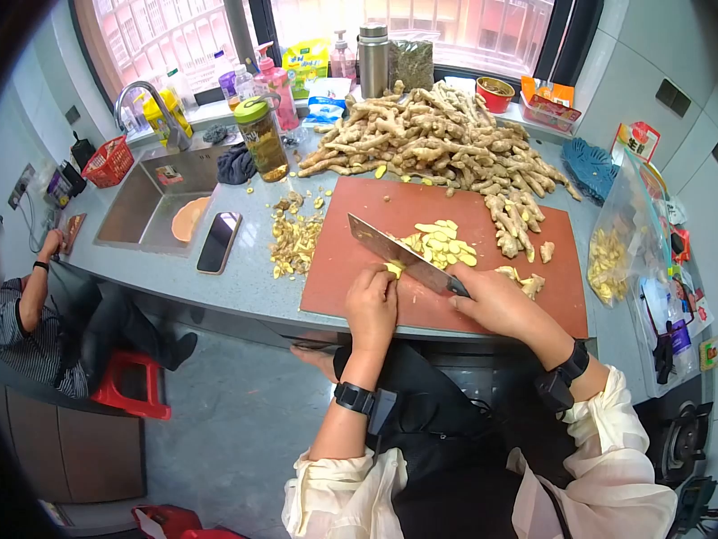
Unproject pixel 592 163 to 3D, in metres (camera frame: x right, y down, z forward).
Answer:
(0.709, -0.328, 0.568)

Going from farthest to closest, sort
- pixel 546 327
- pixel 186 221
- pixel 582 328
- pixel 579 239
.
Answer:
pixel 186 221, pixel 579 239, pixel 582 328, pixel 546 327

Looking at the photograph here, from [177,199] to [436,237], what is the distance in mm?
1042

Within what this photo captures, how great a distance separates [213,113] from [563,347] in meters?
1.211

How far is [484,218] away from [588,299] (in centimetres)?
28.3

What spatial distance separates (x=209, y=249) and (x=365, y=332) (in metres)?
0.385

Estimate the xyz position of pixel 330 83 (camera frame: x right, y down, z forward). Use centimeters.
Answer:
(-9.6, -53.9, 66.7)

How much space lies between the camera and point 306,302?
0.464 meters

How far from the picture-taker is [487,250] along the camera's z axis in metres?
0.464

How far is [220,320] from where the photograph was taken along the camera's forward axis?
1.263 metres

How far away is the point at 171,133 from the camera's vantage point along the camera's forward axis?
651 mm

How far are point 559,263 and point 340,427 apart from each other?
1.606ft

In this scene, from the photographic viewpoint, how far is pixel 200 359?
125.1cm

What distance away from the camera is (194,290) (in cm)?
50.9

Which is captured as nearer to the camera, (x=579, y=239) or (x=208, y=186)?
(x=579, y=239)

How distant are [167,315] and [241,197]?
3.568ft

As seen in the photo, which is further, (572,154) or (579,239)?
(572,154)

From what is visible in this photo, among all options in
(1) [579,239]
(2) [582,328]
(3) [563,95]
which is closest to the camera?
(2) [582,328]

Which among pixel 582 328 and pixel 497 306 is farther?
pixel 582 328

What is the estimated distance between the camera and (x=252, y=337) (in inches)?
50.58

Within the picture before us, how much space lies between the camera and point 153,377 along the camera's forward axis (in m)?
1.086

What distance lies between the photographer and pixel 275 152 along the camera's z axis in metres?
0.557

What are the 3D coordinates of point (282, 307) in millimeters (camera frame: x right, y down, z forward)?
(-137, 67, 473)
